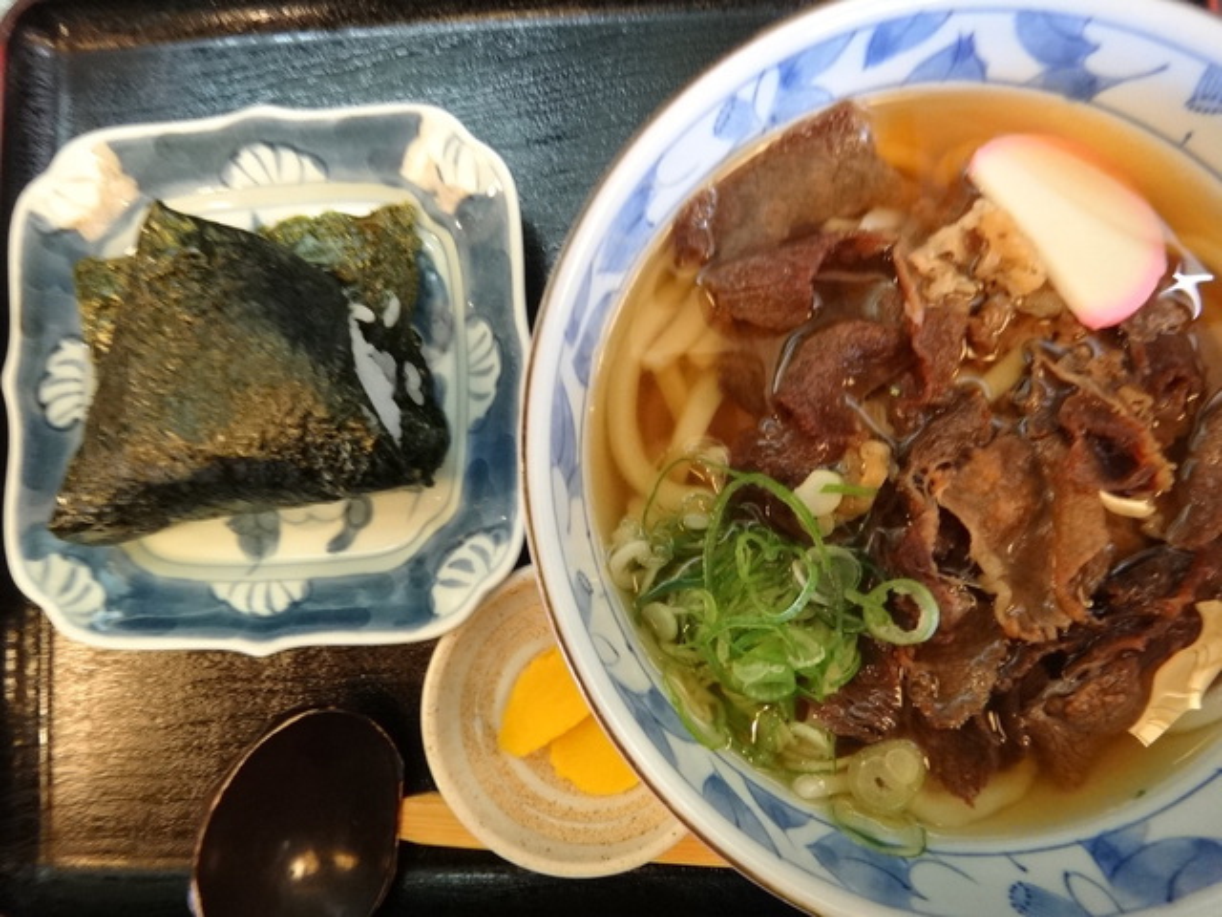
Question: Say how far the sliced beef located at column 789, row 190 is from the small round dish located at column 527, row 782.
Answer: 16.4 centimetres.

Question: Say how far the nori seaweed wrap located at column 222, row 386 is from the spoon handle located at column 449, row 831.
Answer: 12.7 centimetres.

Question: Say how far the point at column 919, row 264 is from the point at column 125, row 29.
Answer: 23.2 centimetres.

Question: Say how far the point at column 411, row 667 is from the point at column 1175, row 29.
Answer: 23.2 centimetres.

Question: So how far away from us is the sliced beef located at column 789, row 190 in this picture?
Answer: 29.5 centimetres.

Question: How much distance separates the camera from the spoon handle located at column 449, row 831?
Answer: 33.3 centimetres.

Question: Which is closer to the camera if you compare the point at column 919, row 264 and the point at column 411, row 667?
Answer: The point at column 919, row 264.

